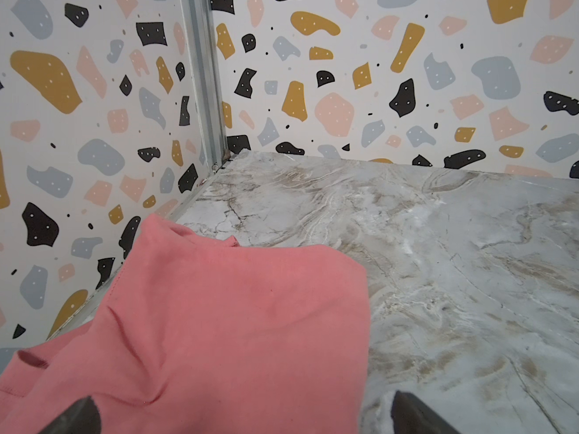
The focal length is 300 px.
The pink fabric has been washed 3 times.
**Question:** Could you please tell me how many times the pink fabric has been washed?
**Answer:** The pink fabric has been washed 3 times.

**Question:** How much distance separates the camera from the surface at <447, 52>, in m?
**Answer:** That's 0.415 metres.

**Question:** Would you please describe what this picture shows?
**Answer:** A piece of pink fabric lies on a marble-patterned surface, with white walls covered in colourful terrazzo-style shapes behind it and dark gripper tips at the bottom edge.

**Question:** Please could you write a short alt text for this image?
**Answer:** Pink cloth on a marbled surface beside terrazzo-patterned walls.

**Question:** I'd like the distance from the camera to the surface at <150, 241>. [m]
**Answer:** The camera is 0.229 metres from the surface at <150, 241>.

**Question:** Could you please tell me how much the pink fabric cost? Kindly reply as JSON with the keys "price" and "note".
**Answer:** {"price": null, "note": "The price of the pink fabric can't be told from the photo."}

